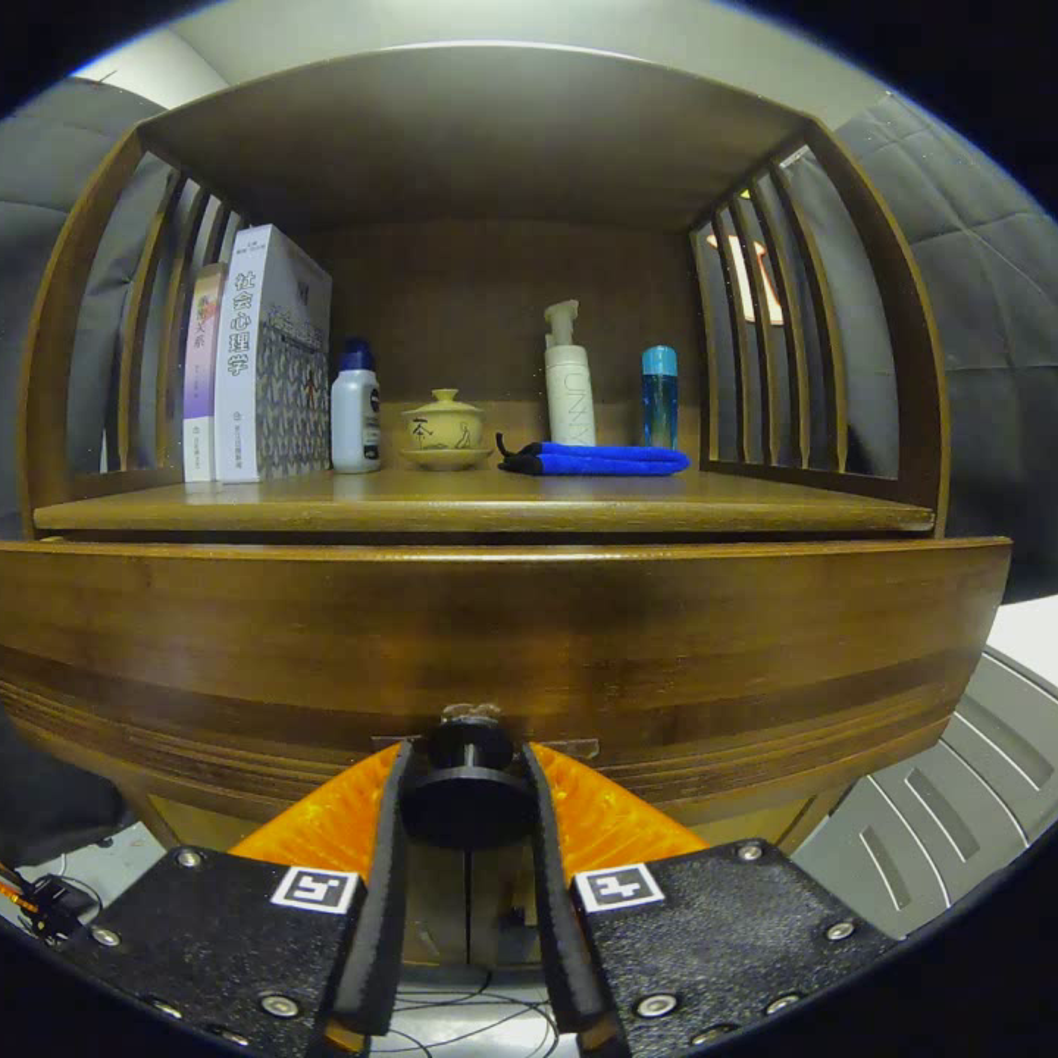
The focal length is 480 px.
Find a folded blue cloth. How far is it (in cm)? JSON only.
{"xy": [595, 460], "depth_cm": 35.5}
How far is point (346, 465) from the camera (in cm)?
39.8
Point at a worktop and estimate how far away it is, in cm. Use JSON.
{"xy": [481, 506], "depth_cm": 18.6}
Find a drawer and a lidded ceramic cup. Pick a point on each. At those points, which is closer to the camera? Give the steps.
Drawer: at (481, 647), depth ≈ 13.8 cm
Lidded ceramic cup: at (445, 428), depth ≈ 40.0 cm
Depths: 13.8 < 40.0
Closer: drawer
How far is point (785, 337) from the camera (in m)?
0.297
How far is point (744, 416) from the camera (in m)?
0.401
